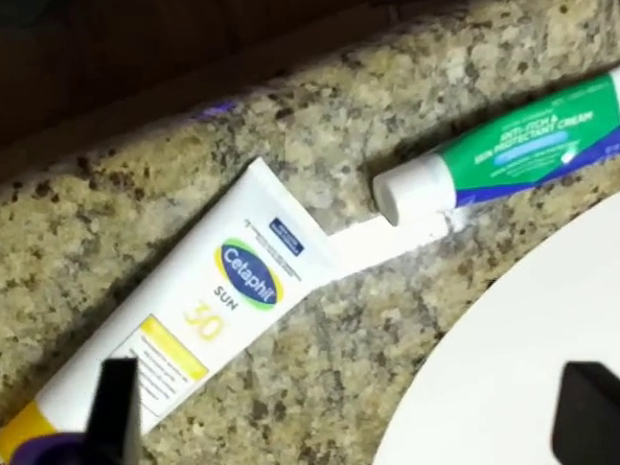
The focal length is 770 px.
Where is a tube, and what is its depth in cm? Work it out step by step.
Pixel: (249, 261)
Edges: (124, 301), (207, 379)
Apparent size = sqrt((207 - 124)^2 + (379 - 301)^2) = 114 px
True size: about 4.7 cm
Depth = focal length * true size / apparent size = 770 * 4.7 / 114 = 31.7 cm
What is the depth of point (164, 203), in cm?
31.4
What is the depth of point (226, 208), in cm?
30.7
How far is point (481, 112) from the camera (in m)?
0.315
